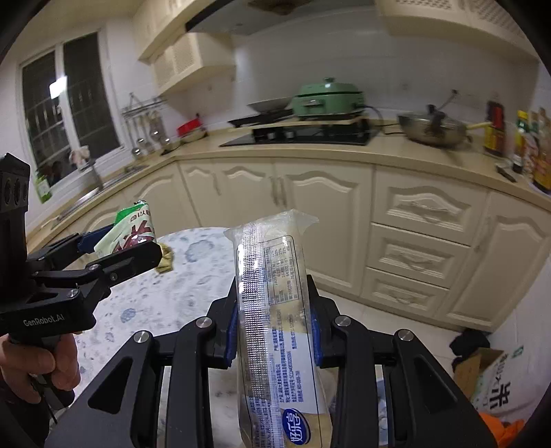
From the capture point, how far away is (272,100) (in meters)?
0.91

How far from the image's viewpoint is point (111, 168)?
136.1cm

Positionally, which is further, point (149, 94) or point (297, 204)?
point (149, 94)

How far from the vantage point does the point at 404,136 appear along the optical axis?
0.70 m

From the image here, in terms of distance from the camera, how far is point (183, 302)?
1.133ft

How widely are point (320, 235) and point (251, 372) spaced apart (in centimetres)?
86.2

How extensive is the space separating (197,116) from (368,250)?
185.2 cm

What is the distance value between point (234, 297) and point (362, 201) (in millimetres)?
694

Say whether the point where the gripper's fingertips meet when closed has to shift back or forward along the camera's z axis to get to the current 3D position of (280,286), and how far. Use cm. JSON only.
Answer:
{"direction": "back", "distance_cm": 3.1}

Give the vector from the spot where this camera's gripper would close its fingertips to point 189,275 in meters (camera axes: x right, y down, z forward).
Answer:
(-0.167, 0.065, 0.273)

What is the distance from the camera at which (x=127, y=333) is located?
0.29 m

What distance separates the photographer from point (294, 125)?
83.0cm

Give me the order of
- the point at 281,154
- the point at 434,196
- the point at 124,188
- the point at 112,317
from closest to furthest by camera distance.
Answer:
the point at 112,317, the point at 434,196, the point at 281,154, the point at 124,188

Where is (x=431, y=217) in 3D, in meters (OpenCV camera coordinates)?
(0.526, -0.028, 0.550)

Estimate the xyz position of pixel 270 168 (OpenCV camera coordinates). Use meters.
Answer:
(0.000, -0.242, 0.864)

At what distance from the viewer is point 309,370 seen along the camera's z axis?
7.2 centimetres

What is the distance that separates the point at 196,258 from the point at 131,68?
198.2cm

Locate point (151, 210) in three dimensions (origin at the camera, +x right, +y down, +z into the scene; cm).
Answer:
(-77.3, -10.5, 122.6)

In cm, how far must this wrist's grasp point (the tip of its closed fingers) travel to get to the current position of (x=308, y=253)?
91.5

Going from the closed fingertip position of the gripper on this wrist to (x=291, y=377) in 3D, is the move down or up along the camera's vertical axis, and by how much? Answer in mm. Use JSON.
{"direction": "down", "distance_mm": 25}

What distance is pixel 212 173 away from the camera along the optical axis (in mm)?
1122

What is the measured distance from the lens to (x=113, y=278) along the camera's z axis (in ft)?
0.29

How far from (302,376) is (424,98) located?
121.2 centimetres

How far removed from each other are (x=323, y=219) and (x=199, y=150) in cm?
83.4

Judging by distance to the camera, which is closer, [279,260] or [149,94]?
[279,260]

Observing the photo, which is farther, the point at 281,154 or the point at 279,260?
the point at 281,154

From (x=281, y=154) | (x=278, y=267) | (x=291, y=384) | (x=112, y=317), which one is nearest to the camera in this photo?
(x=291, y=384)
